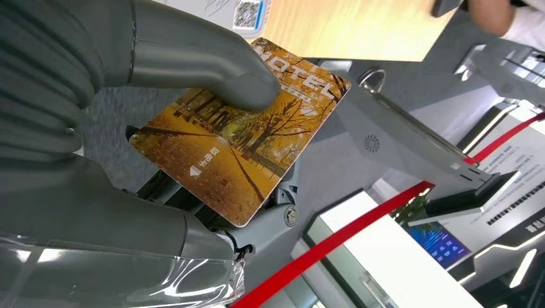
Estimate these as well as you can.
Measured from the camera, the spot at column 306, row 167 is 250 cm away.
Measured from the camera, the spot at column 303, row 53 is 35 cm away.
